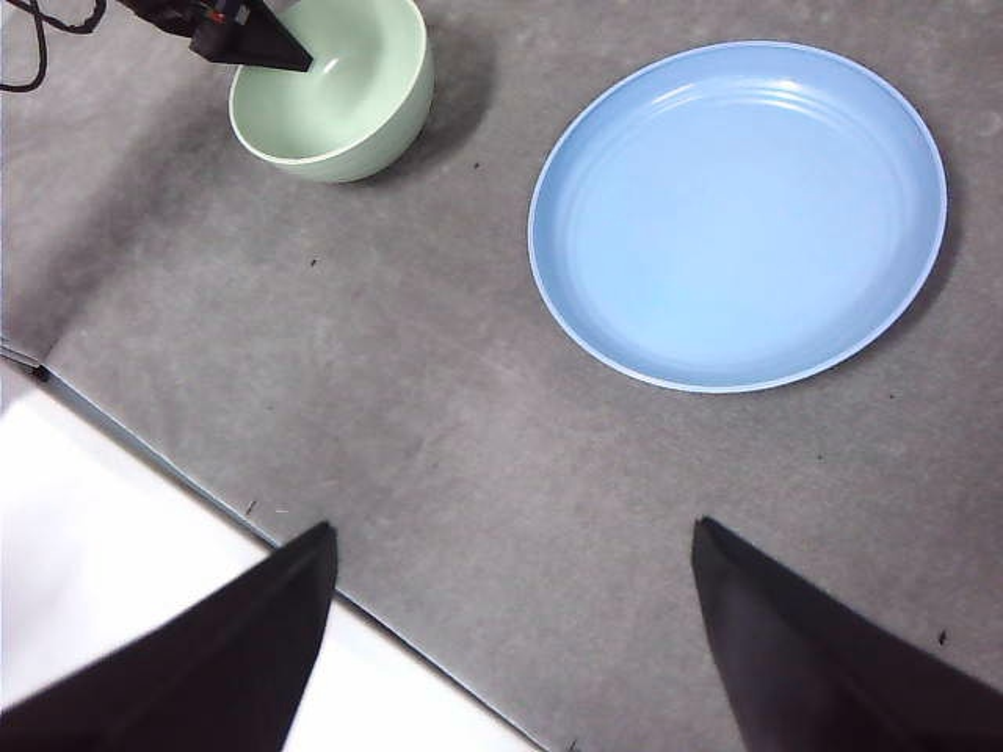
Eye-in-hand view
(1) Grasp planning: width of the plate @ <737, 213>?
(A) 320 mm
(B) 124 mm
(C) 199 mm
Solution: (C) 199 mm
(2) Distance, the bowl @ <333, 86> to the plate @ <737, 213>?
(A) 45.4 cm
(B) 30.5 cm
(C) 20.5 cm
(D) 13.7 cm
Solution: (B) 30.5 cm
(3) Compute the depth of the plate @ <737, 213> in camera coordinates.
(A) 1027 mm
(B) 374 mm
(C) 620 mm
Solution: (B) 374 mm
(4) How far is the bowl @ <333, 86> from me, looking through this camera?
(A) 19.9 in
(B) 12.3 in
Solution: (A) 19.9 in
